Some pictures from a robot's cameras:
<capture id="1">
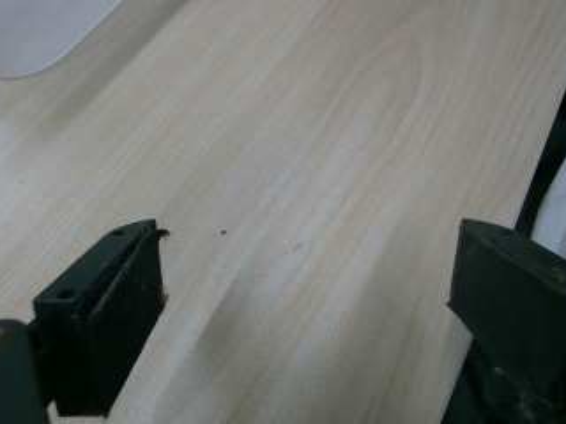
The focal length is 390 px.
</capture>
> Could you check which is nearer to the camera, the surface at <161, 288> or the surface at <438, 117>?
The surface at <161, 288>
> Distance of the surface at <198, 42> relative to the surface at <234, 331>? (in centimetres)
Approximately 13.6 centimetres
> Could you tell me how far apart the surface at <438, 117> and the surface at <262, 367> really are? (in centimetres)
Approximately 11.2 centimetres
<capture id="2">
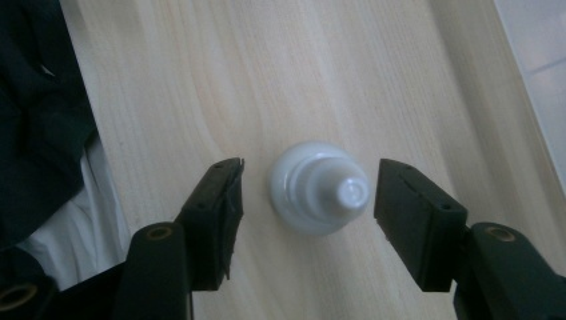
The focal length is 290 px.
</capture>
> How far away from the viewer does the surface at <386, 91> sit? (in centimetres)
Approximately 14.6 centimetres
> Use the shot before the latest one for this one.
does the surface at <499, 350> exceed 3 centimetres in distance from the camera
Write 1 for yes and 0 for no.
1
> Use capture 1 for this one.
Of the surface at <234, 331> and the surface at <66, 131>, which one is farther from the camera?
The surface at <66, 131>
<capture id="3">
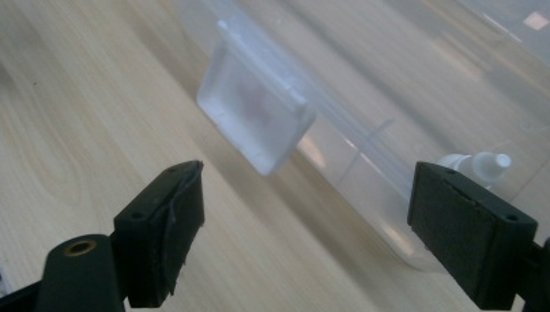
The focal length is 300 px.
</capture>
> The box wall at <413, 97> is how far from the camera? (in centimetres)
Approximately 23.9 centimetres
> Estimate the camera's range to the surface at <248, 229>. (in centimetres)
Approximately 21.1 centimetres
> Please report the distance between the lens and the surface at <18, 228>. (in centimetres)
Approximately 21.6 centimetres
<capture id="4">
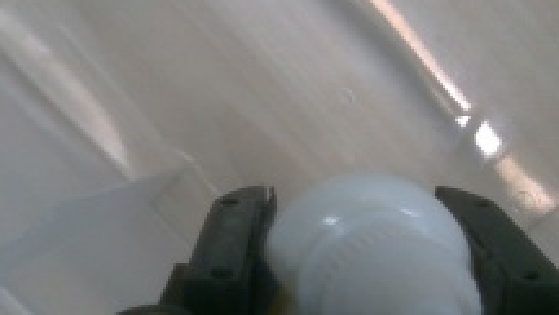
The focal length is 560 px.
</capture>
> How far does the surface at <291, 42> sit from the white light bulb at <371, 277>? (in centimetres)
Approximately 11.9 centimetres
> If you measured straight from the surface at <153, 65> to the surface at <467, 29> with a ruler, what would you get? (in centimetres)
Approximately 9.9 centimetres
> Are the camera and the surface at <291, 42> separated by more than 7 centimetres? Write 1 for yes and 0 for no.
1
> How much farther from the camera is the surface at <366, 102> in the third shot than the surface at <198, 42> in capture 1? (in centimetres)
5.6 centimetres
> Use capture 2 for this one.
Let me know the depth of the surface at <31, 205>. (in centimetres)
Approximately 17.9 centimetres
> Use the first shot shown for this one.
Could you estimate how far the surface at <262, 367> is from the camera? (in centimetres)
Approximately 11.7 centimetres
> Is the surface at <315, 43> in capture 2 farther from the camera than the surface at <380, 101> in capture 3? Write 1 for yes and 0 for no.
0
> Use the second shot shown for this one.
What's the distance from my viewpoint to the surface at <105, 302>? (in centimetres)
Approximately 6.0 centimetres
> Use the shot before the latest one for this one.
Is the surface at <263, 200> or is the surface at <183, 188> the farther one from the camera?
The surface at <263, 200>
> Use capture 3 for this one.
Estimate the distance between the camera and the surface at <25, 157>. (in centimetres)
Approximately 23.3 centimetres
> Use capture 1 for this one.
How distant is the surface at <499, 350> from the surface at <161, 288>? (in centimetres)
Approximately 7.7 centimetres
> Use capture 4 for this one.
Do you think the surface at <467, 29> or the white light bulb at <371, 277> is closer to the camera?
The white light bulb at <371, 277>
